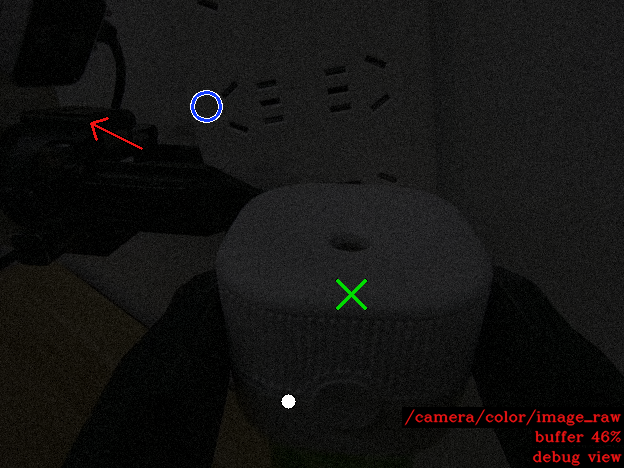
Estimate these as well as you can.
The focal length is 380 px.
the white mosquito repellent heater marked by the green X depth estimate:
65 mm
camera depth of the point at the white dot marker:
74 mm
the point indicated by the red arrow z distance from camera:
140 mm
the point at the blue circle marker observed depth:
128 mm
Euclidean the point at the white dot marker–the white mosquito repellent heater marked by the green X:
26 mm
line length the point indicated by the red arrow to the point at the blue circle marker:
47 mm
